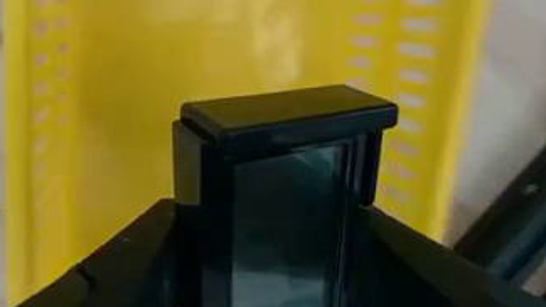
* **measured depth of the glassy screen seen at (285,245):** 9.8 cm.
* **est. distance the glassy screen seen at (285,245) to the spot at pixel (435,145):** 7.3 cm.
* **line length the spot at pixel (219,203) to the spot at pixel (162,277):** 1.5 cm.
